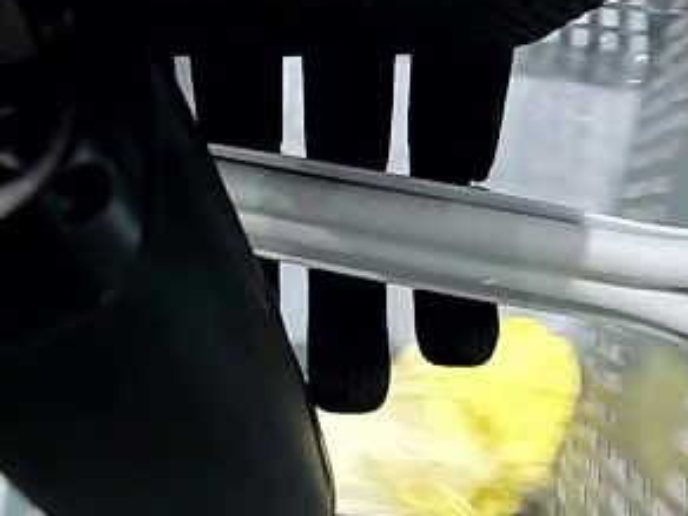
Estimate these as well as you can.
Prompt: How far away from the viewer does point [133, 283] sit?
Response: 6.1 cm

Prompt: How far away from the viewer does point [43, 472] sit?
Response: 7.3 cm

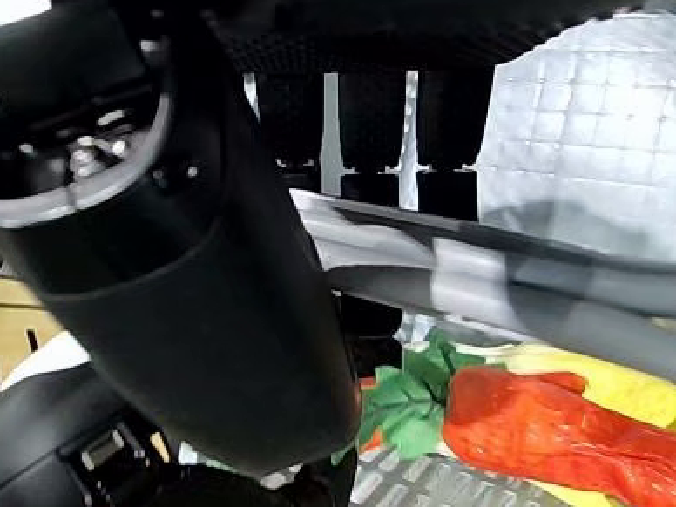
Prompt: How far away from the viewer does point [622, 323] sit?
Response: 10.3 cm

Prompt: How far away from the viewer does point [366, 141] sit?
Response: 12.4 cm

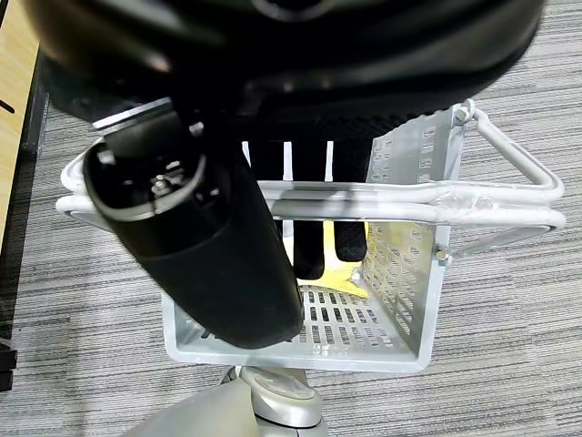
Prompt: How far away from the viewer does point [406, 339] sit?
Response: 29.5 cm

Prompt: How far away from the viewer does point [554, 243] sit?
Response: 60.3 cm

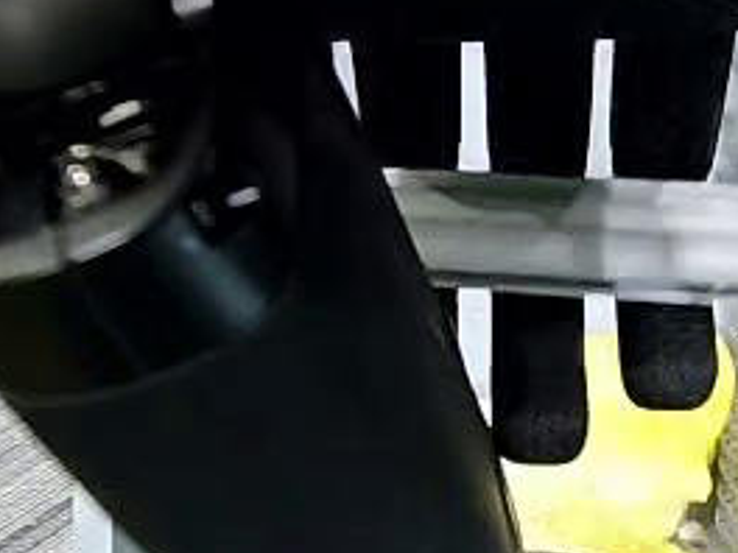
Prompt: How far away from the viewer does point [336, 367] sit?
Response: 7.1 cm

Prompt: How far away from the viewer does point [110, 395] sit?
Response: 6.6 cm

